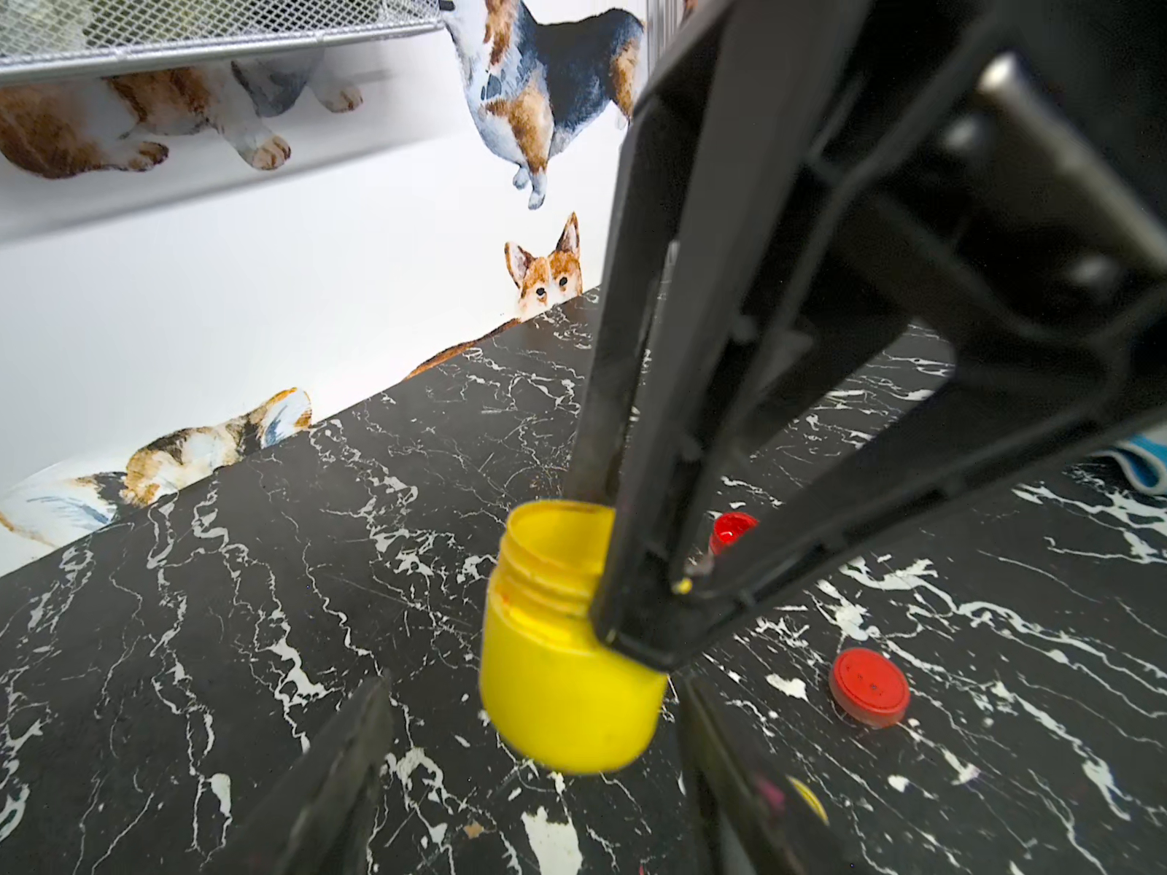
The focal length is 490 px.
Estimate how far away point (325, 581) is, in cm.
36.8
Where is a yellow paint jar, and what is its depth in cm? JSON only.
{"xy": [574, 700], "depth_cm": 8.0}
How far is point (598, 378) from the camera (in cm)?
9.5
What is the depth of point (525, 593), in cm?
8.3
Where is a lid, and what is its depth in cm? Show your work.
Location: (870, 690)
Endpoints: (856, 718), (883, 656)
Span in pixels = √((883 - 856)² + (718 - 656)²) = 68 px
True span ≈ 3.4 cm
Depth = focal length × true span / span in pixels = 490 × 3.4 / 68 = 24.5 cm
